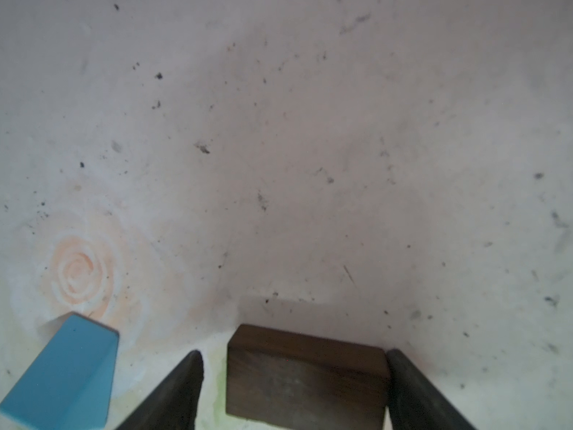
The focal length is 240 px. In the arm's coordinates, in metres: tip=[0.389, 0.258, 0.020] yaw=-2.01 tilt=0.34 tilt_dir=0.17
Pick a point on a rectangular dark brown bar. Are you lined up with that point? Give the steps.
Rectangular dark brown bar: pixel (307, 379)
Spot straight below the gripper: (290, 365)
Offset right in the image ≈ 0.007 m
Offset up in the image ≈ -0.002 m
Image right, in the arm's axes = (cos(yaw), sin(yaw)) = (cos(-2.01), sin(-2.01)) = (-0.425, -0.905)
Image up, in the arm's axes = (-sin(yaw), cos(yaw)) = (0.905, -0.425)
Move = offset right × image right + offset up × image up = 0.007 × (-0.425, -0.905) + (-0.002) × (0.905, -0.425) = (-0.005, -0.005) m
Goal = tip + move = (0.389, 0.258) + (-0.005, -0.005) = (0.384, 0.253) m
Distance to move = √((-0.005)² + (-0.005)²) = 0.007 m
Lined up (within 0.02 m)? 0.007 < 0.02, so yes
